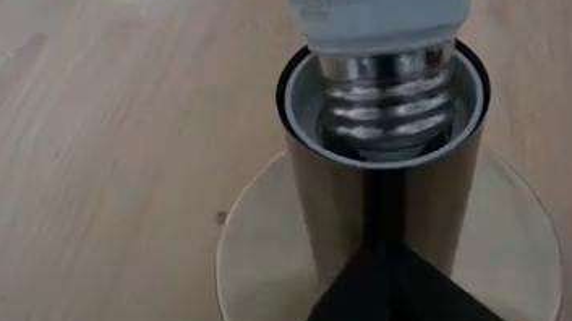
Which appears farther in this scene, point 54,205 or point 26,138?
point 26,138

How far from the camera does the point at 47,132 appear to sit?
22.5cm

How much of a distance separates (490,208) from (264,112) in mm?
94

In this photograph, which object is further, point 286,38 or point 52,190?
point 286,38

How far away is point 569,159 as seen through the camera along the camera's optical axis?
0.174 meters

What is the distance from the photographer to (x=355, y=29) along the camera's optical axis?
0.082m

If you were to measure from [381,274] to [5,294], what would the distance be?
0.144 metres

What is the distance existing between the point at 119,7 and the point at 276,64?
10.0 cm

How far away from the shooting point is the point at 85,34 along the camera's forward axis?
0.266 meters

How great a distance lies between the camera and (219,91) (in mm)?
225

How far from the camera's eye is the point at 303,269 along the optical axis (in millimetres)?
159

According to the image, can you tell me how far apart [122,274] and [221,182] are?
0.149 feet

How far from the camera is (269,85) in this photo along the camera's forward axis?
0.223 meters

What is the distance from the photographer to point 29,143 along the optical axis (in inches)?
8.76

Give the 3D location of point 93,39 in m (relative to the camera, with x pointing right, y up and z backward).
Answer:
(-0.092, 0.058, -0.263)

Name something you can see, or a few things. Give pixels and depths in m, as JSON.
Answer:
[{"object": "socket tube", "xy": [383, 226], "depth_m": 0.098}]

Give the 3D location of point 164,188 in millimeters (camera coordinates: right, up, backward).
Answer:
(-44, -10, -196)

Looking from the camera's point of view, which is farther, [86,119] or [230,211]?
[86,119]
